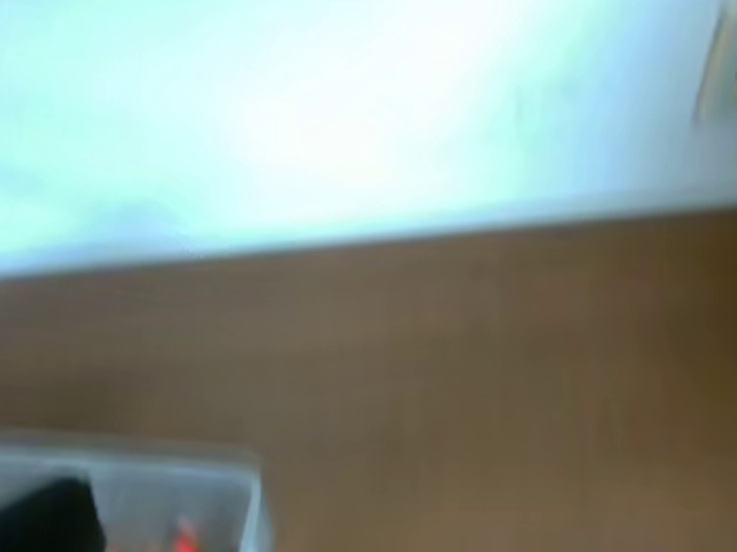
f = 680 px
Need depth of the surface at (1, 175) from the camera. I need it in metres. Its depth is about 0.75m.
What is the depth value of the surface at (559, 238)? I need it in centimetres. Estimated at 78cm.
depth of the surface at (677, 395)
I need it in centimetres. Around 63cm.
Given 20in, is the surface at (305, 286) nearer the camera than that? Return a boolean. false
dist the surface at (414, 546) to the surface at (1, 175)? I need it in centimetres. Roughly 57cm.
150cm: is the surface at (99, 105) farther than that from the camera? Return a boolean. false
